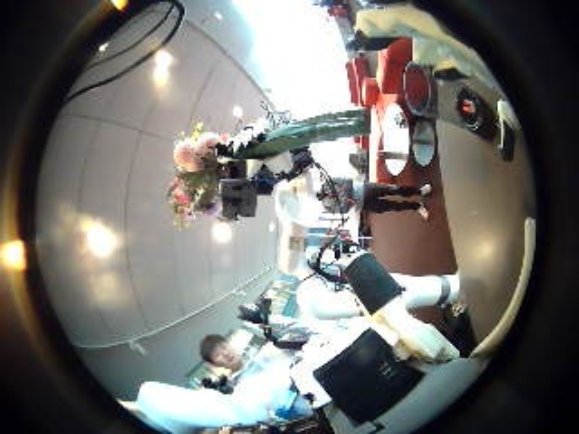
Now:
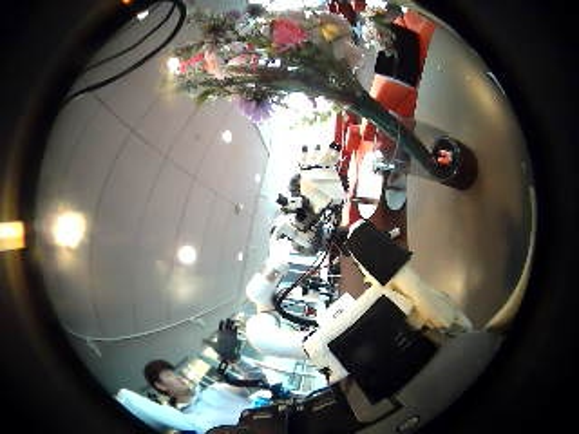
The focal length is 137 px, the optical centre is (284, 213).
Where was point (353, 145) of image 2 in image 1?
[372, 99]
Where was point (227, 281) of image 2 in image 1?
[262, 252]
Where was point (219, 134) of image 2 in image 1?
[230, 111]
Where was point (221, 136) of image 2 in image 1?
[232, 113]
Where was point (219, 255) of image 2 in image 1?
[253, 229]
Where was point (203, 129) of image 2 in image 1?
[212, 110]
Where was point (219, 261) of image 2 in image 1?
[253, 234]
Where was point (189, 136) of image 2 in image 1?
[199, 121]
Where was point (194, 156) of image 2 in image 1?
hidden
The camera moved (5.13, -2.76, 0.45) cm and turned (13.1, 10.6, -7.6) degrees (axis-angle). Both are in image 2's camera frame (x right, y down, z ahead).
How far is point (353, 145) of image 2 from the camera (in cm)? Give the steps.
Match in image 1: (372, 99)
Lens distortion: too large to triangulate
Depth by eye: about 210.6 cm
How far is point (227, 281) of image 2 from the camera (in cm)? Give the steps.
Match in image 1: (262, 252)
Lens distortion: too large to triangulate
Depth by eye: about 275.0 cm
